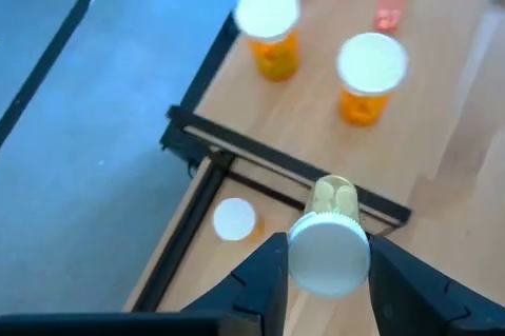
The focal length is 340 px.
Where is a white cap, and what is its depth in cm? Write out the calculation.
Location: (330, 252)
Edges: (327, 296), (331, 213)
Apparent span = sqrt((331 - 327)^2 + (296 - 213)^2) = 83 px
Actual span ≈ 2.6 cm
Depth = focal length * actual span / apparent span = 340 * 2.6 / 83 = 10.7 cm
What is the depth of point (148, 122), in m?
1.320
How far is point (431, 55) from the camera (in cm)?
31.1
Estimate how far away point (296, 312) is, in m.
0.397
